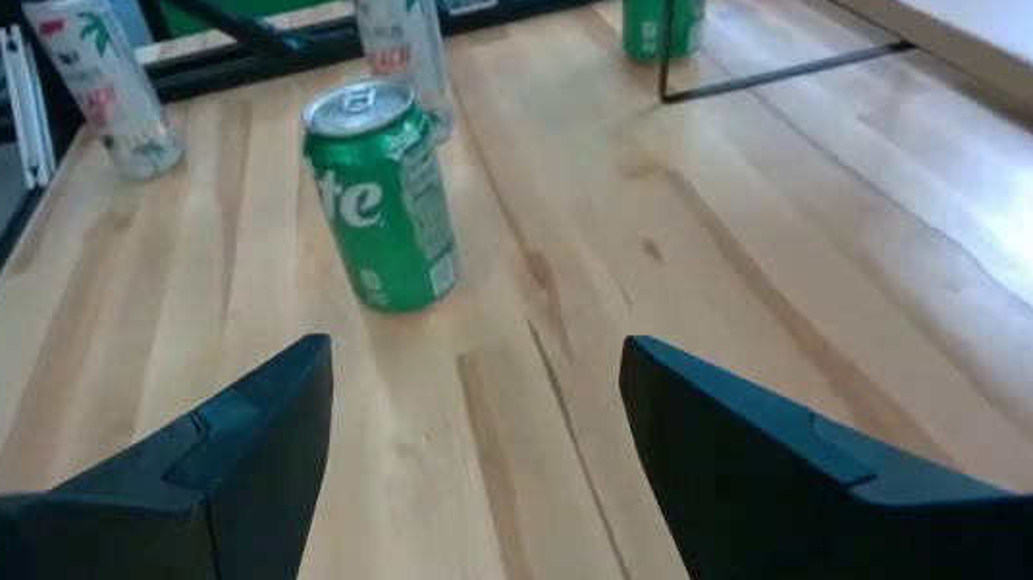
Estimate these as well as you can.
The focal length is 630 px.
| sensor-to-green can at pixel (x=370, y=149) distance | 0.289 m |
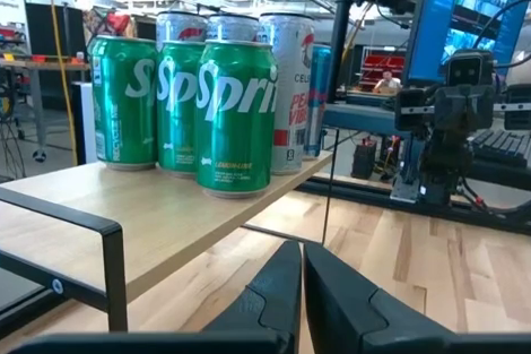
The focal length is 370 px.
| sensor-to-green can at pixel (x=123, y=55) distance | 0.321 m |
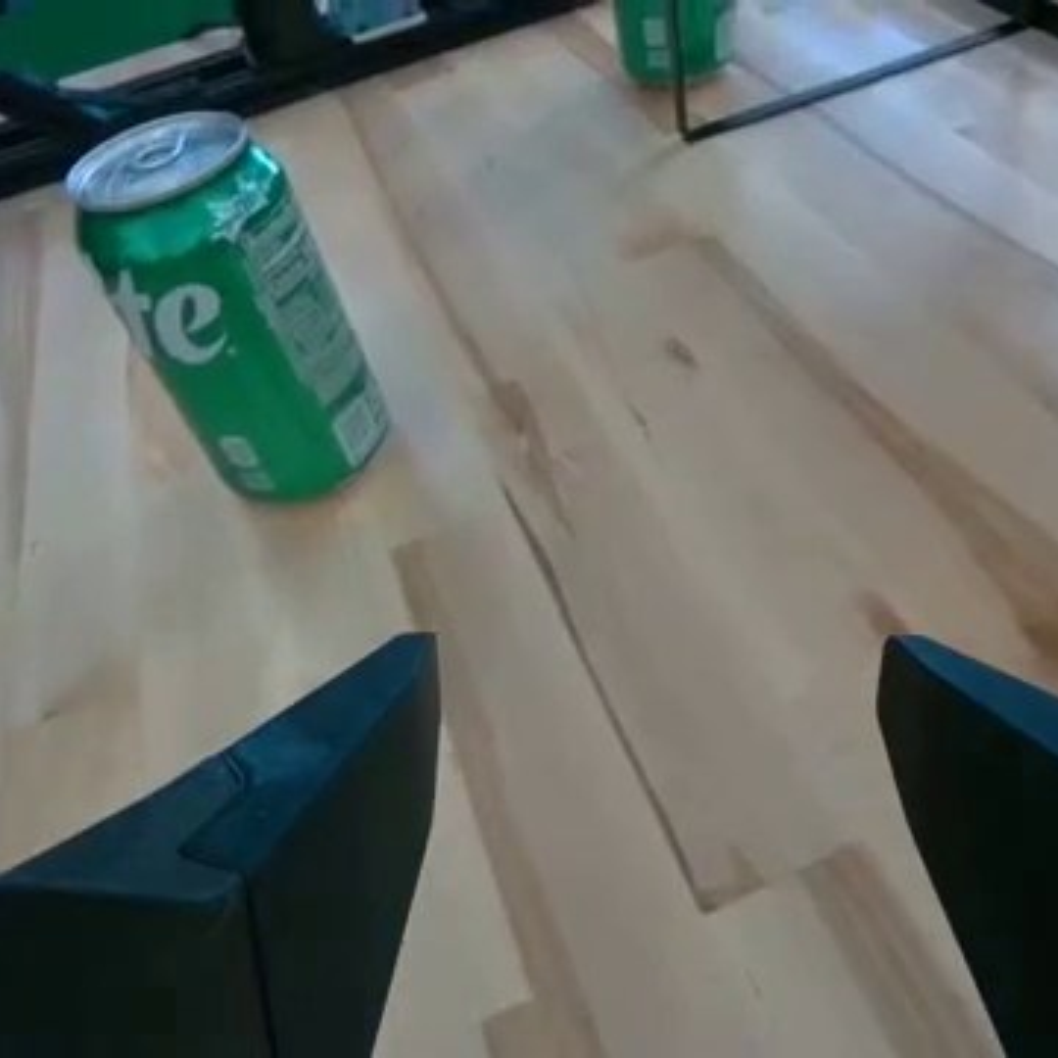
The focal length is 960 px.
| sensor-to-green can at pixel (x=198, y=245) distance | 0.268 m |
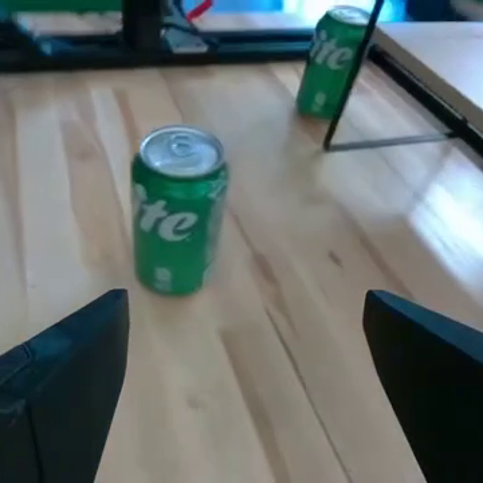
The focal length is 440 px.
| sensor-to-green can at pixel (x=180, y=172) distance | 0.261 m |
